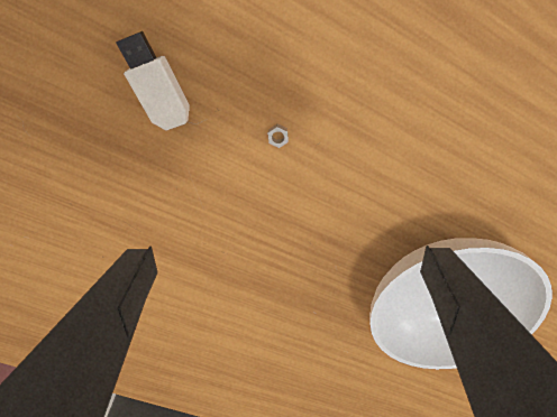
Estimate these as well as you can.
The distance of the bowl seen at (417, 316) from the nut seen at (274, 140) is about 15.8 centimeters.
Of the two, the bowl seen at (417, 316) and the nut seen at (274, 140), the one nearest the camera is the nut.
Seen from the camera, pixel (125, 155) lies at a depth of 20.1 centimeters.
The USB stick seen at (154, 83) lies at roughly 17.0 centimeters from the camera.
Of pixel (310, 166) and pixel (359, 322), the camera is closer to pixel (310, 166).
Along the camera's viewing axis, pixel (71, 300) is 26.2 centimeters out.
